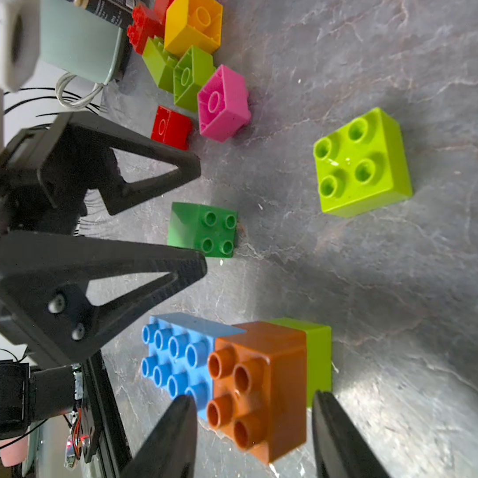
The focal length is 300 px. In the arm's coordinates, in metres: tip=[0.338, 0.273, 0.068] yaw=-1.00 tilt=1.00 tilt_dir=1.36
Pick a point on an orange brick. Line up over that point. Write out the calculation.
Orange brick: pixel (259, 387)
Going straight down, the gripper lands at: (269, 402)
Gap right in the picture ~ -0.003 m
Gap up in the picture ~ 0.004 m
Picture right, in the arm's axes = (cos(yaw), sin(yaw)) = (cos(-1.00), sin(-1.00)) = (0.540, -0.841)
Picture up, in the arm's axes = (-sin(yaw), cos(yaw)) = (0.841, 0.540)
Move = gap right * picture right + gap up * picture up = -0.003 * (0.540, -0.841) + 0.004 * (0.841, 0.540) = (0.002, 0.005) m
Target = tip + move = (0.338, 0.273) + (0.002, 0.005) = (0.340, 0.278) m
Distance to move = sqrt(0.002**2 + 0.005**2) = 0.005 m
Lined up to begin with (within 0.02 m)? 0.005 < 0.02, so yes
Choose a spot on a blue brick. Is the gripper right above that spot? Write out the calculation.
Blue brick: pixel (173, 360)
Going straight down, the gripper lands at: (269, 402)
Gap right in the picture ~ -0.058 m
Gap up in the picture ~ 0.004 m
Picture right, in the arm's axes = (cos(yaw), sin(yaw)) = (cos(-1.00), sin(-1.00)) = (0.540, -0.841)
Picture up, in the arm's axes = (-sin(yaw), cos(yaw)) = (0.841, 0.540)
Move = gap right * picture right + gap up * picture up = -0.058 * (0.540, -0.841) + 0.004 * (0.841, 0.540) = (-0.028, 0.051) m
Target = tip + move = (0.338, 0.273) + (-0.028, 0.051) = (0.310, 0.324) m
Distance to move = sqrt((-0.028)**2 + 0.051**2) = 0.058 m
Lined up (within 0.02 m)? 0.058 >= 0.02, so no
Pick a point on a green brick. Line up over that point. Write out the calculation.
Green brick: pixel (204, 230)
Going straight down, the gripper lands at: (269, 402)
Gap right in the picture ~ -0.086 m
Gap up in the picture ~ 0.071 m
Picture right, in the arm's axes = (cos(yaw), sin(yaw)) = (cos(-1.00), sin(-1.00)) = (0.540, -0.841)
Picture up, in the arm's axes = (-sin(yaw), cos(yaw)) = (0.841, 0.540)
Move = gap right * picture right + gap up * picture up = -0.086 * (0.540, -0.841) + 0.071 * (0.841, 0.540) = (0.013, 0.111) m
Target = tip + move = (0.338, 0.273) + (0.013, 0.111) = (0.351, 0.384) m
Distance to move = sqrt(0.013**2 + 0.111**2) = 0.112 m
Lined up to begin with (within 0.02 m)? 0.112 >= 0.02, so no
